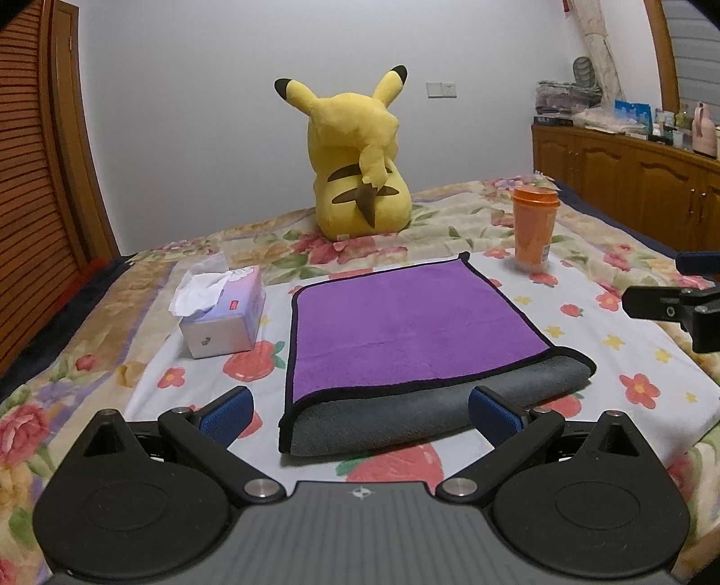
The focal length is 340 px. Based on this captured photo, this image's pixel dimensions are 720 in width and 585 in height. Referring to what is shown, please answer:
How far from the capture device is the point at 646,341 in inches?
12.27

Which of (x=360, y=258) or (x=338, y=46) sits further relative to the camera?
(x=338, y=46)

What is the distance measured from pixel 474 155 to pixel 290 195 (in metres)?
1.066

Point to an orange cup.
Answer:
(535,228)

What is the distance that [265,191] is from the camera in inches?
63.85

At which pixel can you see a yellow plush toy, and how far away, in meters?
[356,179], 0.711 meters

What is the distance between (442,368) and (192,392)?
0.928 feet

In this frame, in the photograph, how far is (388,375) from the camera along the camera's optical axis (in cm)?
33.9

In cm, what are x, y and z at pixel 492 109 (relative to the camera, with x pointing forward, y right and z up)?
(156.8, 74.0, 116.5)

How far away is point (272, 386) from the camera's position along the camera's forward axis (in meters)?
0.346

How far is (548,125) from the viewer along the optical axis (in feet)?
4.913

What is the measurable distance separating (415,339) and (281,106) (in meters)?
1.555

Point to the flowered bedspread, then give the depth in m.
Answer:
[631, 360], 0.293 m

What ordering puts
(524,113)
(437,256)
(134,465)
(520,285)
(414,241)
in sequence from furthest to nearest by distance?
(524,113) → (414,241) → (437,256) → (520,285) → (134,465)

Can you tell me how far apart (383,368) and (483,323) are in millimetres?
143

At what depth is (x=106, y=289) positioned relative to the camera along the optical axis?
0.633 meters

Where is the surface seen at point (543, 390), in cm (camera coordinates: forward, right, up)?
(27.4, 16.7, -7.4)

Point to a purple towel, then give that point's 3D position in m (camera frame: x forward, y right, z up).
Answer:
(415,324), at (0.414, 0.064, -0.016)

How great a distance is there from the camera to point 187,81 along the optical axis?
4.033 feet

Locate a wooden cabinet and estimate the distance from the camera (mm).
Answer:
(631, 179), 1037 mm

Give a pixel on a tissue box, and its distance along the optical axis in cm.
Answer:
[224, 311], 38.8 cm

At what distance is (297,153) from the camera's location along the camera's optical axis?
155.9cm

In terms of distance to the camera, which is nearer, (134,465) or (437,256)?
(134,465)
